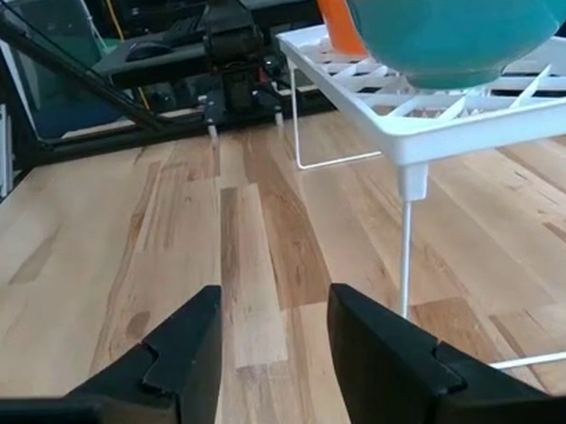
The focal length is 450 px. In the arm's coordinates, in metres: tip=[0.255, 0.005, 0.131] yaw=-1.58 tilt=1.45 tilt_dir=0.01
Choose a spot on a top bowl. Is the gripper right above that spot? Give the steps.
Top bowl: at (445, 31)
Spot straight below the gripper: below the picture
Gap right in the picture ≈ 0.092 m
Gap up in the picture ≈ 0.130 m
Picture right, in the arm's axes = (cos(yaw), sin(yaw)) = (cos(-1.58), sin(-1.58)) = (-0.009, -1.000)
Picture up, in the arm's axes = (-sin(yaw), cos(yaw)) = (1.000, -0.009)
Move = gap right × picture right + gap up × picture up = 0.092 × (-0.009, -1.000) + 0.130 × (1.000, -0.009) = (0.129, -0.093) m
Target = tip + move = (0.255, 0.005) + (0.129, -0.093) = (0.384, -0.088) m
Distance to move = √(0.129² + (-0.093)²) = 0.159 m
Lined up (within 0.02 m)? 0.159 ≥ 0.02, so no
